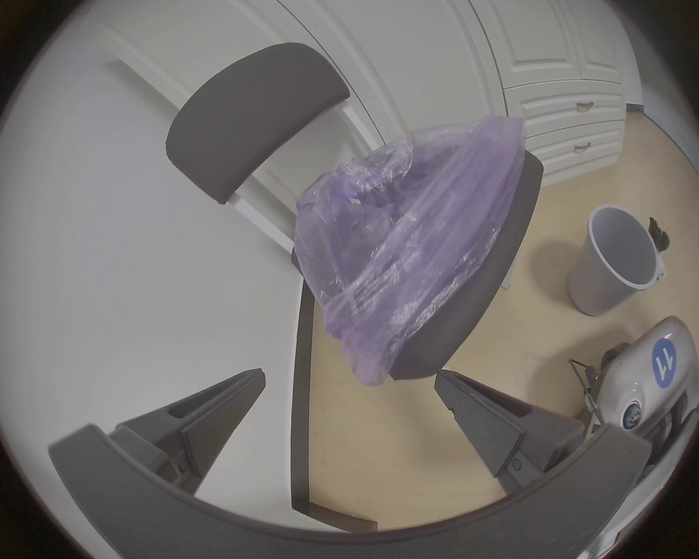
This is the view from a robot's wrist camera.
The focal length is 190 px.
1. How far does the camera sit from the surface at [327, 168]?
53.3 cm.
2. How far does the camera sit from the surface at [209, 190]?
27.6 cm.
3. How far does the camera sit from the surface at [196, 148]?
22.4 cm.
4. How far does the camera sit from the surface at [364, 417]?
54.7 cm.
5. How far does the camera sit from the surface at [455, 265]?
14.8 cm.
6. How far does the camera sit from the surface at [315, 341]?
83.7 cm.
